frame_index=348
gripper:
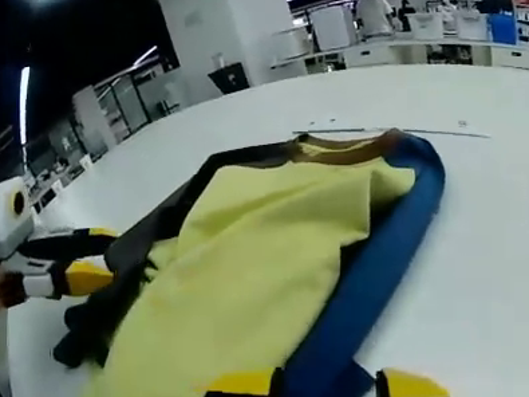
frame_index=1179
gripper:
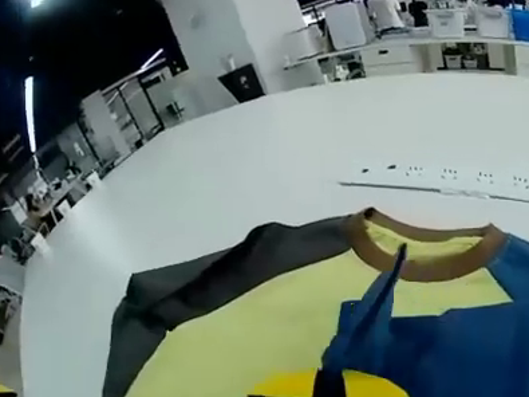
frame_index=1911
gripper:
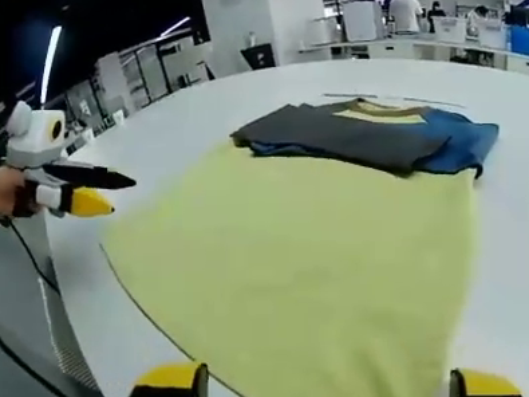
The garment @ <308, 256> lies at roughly 19 cm from the camera.
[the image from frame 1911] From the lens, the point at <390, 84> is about 57 cm away.
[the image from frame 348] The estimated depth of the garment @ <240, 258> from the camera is 17 cm.
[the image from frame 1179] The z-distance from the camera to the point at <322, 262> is 24 cm.
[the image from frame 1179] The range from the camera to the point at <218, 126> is 101 cm.
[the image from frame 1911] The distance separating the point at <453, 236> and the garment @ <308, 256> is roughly 10 cm.
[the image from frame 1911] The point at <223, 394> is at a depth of 12 cm.
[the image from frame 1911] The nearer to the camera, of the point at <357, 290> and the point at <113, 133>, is the point at <357, 290>.
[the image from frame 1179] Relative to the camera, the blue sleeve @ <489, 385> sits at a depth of 9 cm.
